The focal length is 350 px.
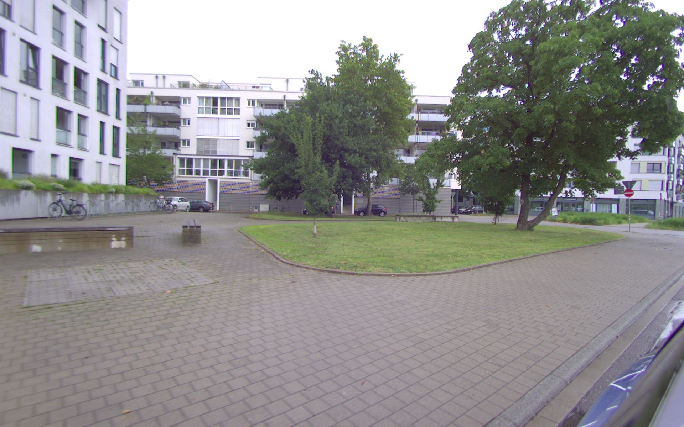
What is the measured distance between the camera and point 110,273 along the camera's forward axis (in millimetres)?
6474

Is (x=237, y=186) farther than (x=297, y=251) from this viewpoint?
Yes

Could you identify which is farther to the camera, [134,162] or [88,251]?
[134,162]

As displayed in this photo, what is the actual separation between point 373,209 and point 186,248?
33.6m

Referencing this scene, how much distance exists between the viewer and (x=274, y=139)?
81.6ft

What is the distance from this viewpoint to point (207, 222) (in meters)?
18.4

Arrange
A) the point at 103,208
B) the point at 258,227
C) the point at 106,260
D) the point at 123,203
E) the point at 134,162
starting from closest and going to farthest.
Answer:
the point at 106,260
the point at 258,227
the point at 103,208
the point at 123,203
the point at 134,162

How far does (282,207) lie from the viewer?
46.6 meters

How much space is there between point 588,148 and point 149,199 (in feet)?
92.8

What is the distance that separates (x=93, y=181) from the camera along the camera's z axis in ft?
83.1

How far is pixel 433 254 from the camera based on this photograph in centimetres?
931

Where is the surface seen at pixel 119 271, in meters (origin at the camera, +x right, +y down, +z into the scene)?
(-4.06, 1.11, 6.58)

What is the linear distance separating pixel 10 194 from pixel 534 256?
68.0ft

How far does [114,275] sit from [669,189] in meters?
78.6

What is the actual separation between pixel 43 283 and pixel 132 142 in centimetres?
3167

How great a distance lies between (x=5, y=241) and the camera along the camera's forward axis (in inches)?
302

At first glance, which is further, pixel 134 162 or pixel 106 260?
pixel 134 162

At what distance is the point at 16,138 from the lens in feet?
62.9

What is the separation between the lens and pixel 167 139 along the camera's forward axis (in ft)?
162

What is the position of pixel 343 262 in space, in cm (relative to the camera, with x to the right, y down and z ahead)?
(13, 109, 763)

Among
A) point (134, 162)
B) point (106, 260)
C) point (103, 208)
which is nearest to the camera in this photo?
point (106, 260)

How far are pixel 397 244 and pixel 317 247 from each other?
276 cm

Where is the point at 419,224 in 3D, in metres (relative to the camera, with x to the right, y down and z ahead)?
(4.61, 0.80, 19.79)
